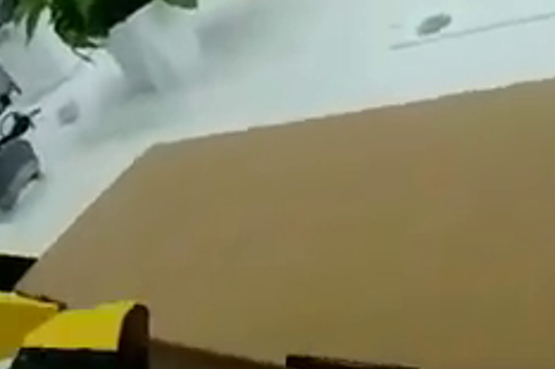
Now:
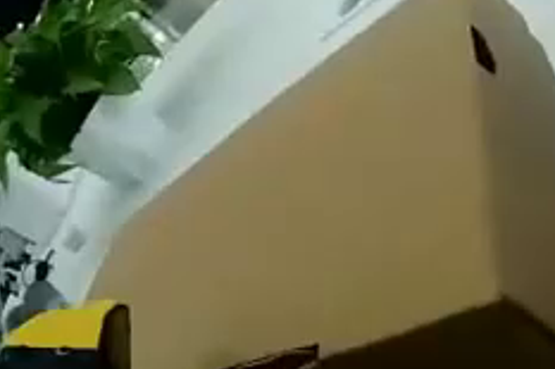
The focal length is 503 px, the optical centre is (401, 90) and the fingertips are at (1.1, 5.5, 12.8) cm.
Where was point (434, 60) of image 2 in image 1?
[545, 159]
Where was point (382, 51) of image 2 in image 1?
[490, 119]
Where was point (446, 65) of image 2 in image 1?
out of view
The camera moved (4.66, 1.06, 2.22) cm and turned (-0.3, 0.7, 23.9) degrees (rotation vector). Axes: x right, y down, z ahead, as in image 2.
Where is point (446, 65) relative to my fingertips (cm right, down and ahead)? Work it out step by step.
In image 1: out of view, so can't triangulate
Depth ≈ 14.3 cm
Right of the camera = (x - centre x) · depth / focal length = (446 - 401) · 14.3 / 503 = 1.3 cm
Down from the camera = (y - centre y) · depth / focal length = (65 - 90) · 14.3 / 503 = -0.7 cm
From the fingertips = (right, down, depth) - fingertips = (1.3, -0.7, 14.3) - (1.1, 5.5, 12.8) = (0.2, -6.2, 1.5) cm
Would the fingertips close on that exact spot? no
